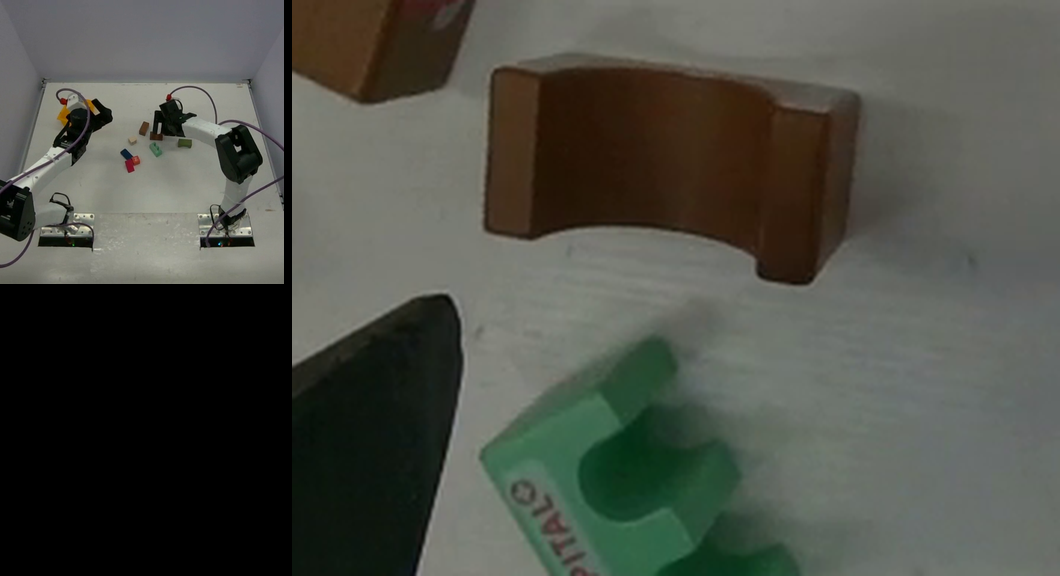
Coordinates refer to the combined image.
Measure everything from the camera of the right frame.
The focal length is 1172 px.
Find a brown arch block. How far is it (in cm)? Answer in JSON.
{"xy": [670, 167], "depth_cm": 20.7}
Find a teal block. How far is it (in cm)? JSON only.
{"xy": [640, 562], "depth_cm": 20.6}
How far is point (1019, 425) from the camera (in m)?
0.218
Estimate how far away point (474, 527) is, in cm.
24.5
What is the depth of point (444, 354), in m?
0.145
